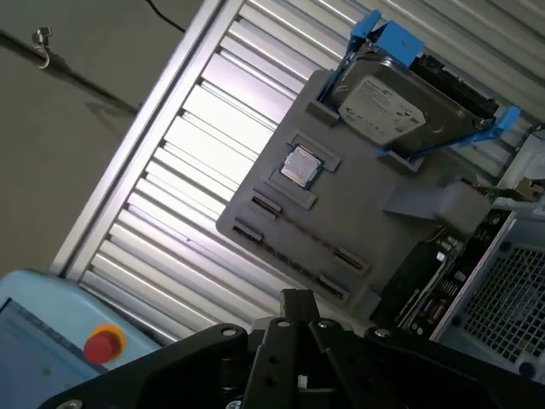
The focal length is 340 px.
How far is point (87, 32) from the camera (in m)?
1.117
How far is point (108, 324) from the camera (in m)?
0.342
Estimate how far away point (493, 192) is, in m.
0.285
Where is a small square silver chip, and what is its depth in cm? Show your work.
Pixel: (301, 166)
Edge pixels: (287, 156), (315, 177)
Size in pixels = √((315 - 287)² + (177 - 156)²) = 35 px
Actual size ≈ 3.6 cm
Distance = focal length × actual size / size in pixels = 340 × 3.6 / 35 = 35.0 cm
